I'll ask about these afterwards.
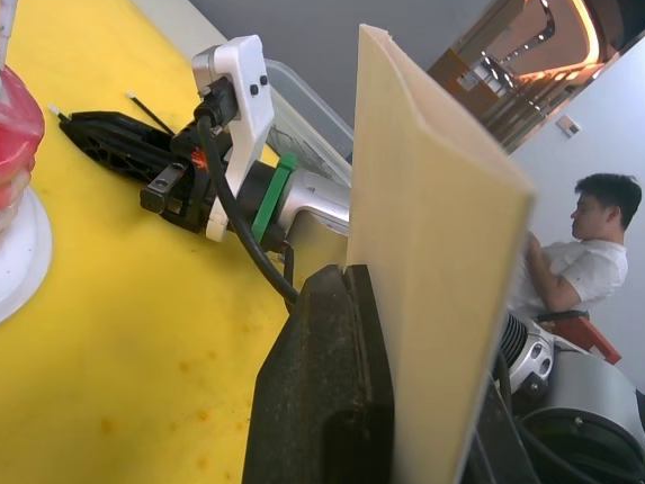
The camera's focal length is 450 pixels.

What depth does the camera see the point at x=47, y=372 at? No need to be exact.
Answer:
17 cm
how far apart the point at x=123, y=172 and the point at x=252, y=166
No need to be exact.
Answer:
8 cm
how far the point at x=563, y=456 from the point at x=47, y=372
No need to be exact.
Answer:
25 cm
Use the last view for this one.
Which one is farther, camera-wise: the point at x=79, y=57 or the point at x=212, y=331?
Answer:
the point at x=79, y=57
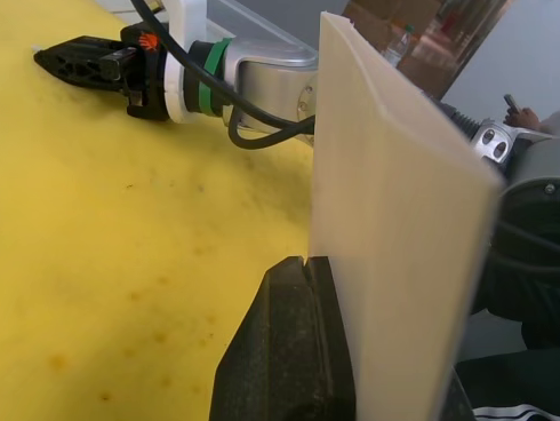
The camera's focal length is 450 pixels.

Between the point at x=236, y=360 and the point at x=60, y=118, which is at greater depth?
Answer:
the point at x=60, y=118
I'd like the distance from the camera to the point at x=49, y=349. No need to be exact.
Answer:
17 cm
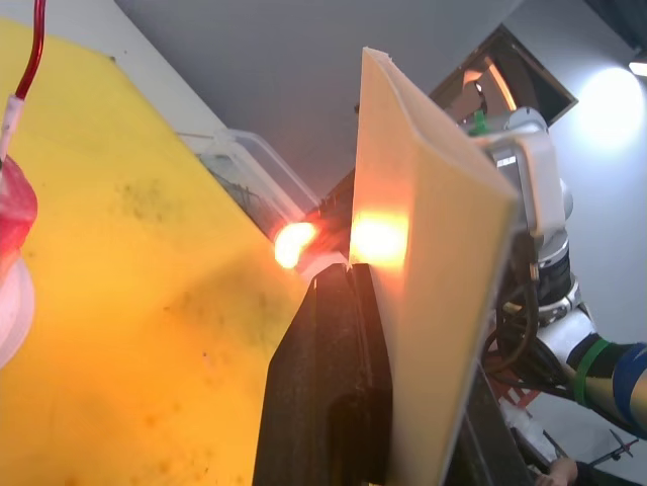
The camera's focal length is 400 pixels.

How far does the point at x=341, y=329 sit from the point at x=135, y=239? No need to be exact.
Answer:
27 cm
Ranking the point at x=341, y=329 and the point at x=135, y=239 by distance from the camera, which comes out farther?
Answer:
the point at x=135, y=239
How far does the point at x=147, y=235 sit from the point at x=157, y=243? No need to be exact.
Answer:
1 cm
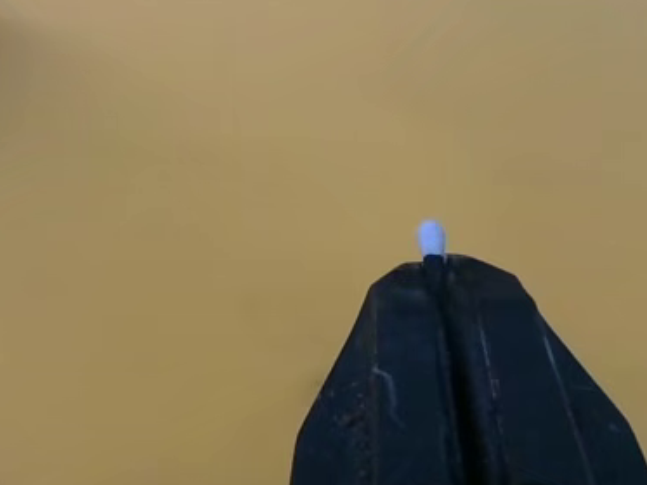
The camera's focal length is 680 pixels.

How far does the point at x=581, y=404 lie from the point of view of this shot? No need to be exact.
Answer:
7 cm
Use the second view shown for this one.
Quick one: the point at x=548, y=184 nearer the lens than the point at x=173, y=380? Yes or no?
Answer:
no
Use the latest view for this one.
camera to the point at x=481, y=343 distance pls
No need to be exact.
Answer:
7 cm
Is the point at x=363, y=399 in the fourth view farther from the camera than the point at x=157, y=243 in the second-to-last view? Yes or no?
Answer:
no
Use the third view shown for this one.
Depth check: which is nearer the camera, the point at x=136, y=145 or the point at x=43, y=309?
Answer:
the point at x=43, y=309
